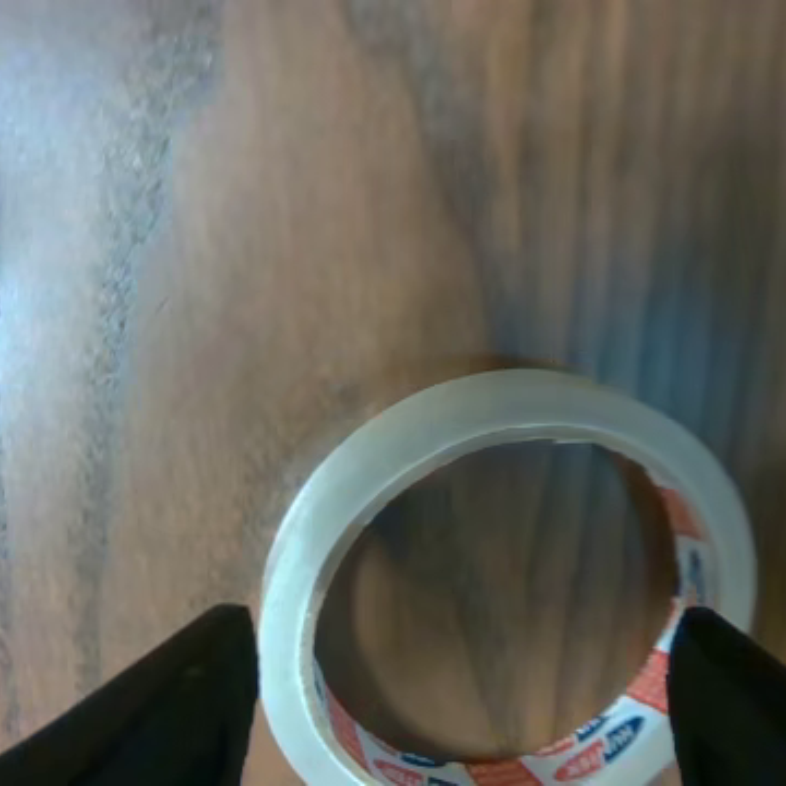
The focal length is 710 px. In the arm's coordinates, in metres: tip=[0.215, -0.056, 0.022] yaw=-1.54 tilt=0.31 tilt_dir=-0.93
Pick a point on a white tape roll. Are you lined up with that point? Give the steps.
White tape roll: pixel (498, 407)
Going straight down, the gripper lands at: (402, 523)
Offset right in the image ≈ 0.015 m
Offset up in the image ≈ 0.025 m
Image right, in the arm's axes = (cos(yaw), sin(yaw)) = (cos(-1.54), sin(-1.54)) = (0.031, -1.000)
Image up, in the arm's axes = (-sin(yaw), cos(yaw)) = (1.000, 0.031)
Move = offset right × image right + offset up × image up = 0.015 × (0.031, -1.000) + 0.025 × (1.000, 0.031) = (0.025, -0.014) m
Target = tip + move = (0.215, -0.056) + (0.025, -0.014) = (0.240, -0.070) m
Length of the move = √(0.025² + (-0.014)²) = 0.029 m
Lined up (within 0.02 m)? 0.029 ≥ 0.02, so no
